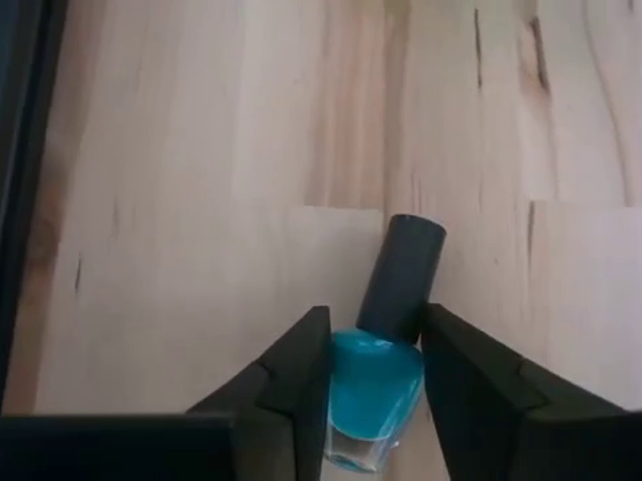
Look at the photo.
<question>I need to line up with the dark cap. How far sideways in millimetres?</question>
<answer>right 4</answer>
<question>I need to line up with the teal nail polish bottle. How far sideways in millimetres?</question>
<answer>left 2</answer>
